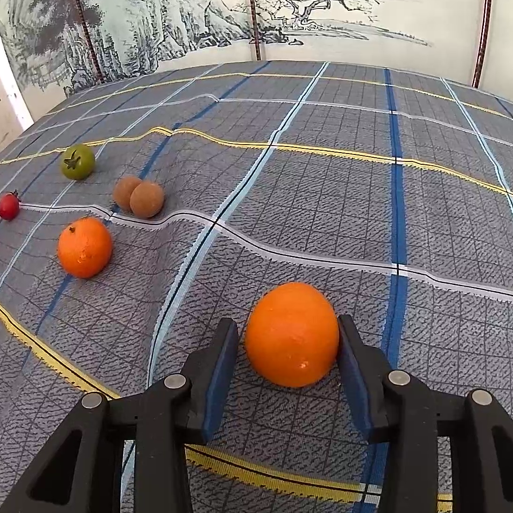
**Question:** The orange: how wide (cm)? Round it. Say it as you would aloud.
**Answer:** four centimetres

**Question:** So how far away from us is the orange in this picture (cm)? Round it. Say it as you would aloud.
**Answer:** ten centimetres

